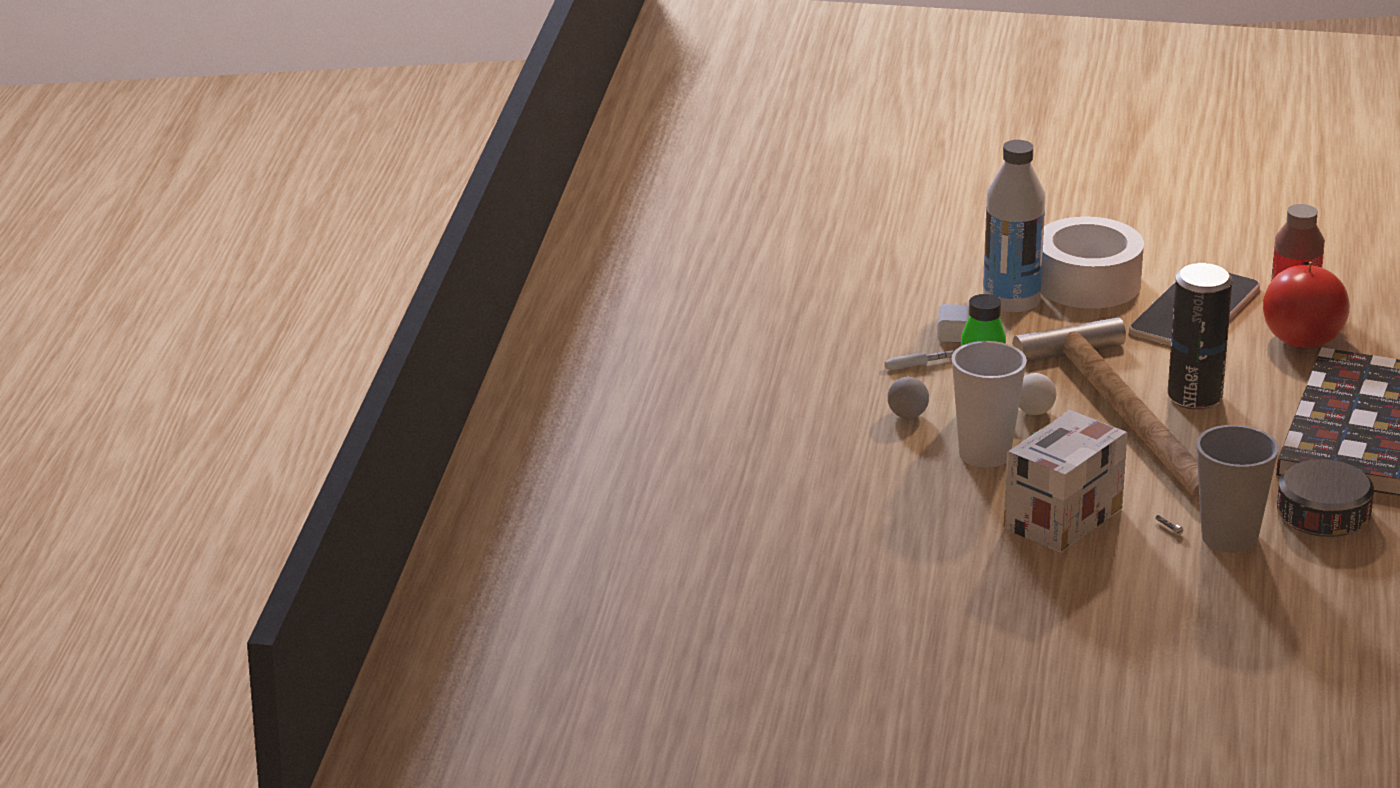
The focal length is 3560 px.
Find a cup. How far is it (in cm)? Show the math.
Position in the image: (1234, 484)
Edge pixels: (1237, 425), (1237, 551)
Apparent span = 551 - 425 = 126 px
Physical span ≈ 11.3 cm
Depth = focal length · physical span / apparent span = 3560 · 11.3 / 126 = 319.3 cm
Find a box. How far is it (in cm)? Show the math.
Position in the image: (1065, 480)
Edge pixels: (1060, 552), (1069, 410)
Apparent span = √((1069 - 1060)² + (552 - 410)²) = 142 px
Physical span ≈ 13.5 cm
Depth = focal length · physical span / apparent span = 3560 · 13.5 / 142 = 338.5 cm
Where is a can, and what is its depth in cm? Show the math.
Position in the image: (1325, 498)
Edge pixels: (1278, 492), (1372, 503)
Apparent span = √((1372 - 1278)² + (503 - 492)²) = 95 px
Physical span ≈ 8.3 cm
Depth = focal length · physical span / apparent span = 3560 · 8.3 / 95 = 311.0 cm
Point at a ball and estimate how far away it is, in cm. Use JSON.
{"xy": [1037, 394], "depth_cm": 336.6}
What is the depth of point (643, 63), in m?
4.084
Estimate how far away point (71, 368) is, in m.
5.347
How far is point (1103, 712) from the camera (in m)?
2.967
